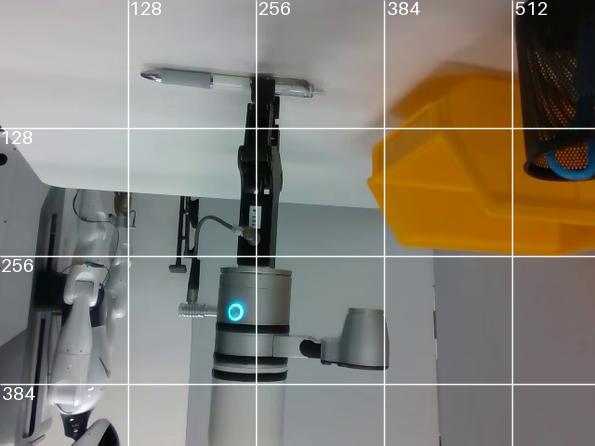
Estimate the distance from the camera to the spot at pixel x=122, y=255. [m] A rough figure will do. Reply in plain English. 2.31 meters, roughly.
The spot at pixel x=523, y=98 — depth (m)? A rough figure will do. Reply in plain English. It's about 0.37 meters away.
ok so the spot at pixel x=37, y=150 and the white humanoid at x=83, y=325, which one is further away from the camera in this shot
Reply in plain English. The white humanoid at x=83, y=325.
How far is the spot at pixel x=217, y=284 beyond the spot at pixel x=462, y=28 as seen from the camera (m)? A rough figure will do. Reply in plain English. Roughly 0.55 meters farther from the camera.
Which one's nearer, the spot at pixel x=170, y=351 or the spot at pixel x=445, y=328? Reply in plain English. It looks like the spot at pixel x=445, y=328 is nearer.
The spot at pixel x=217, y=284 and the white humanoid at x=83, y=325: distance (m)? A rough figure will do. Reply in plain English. Around 1.04 meters.
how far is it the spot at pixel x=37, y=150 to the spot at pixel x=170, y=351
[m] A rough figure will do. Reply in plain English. That's roughly 2.12 meters.
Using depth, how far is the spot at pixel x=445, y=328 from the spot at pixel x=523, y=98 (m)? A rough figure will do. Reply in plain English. I get 0.58 meters.
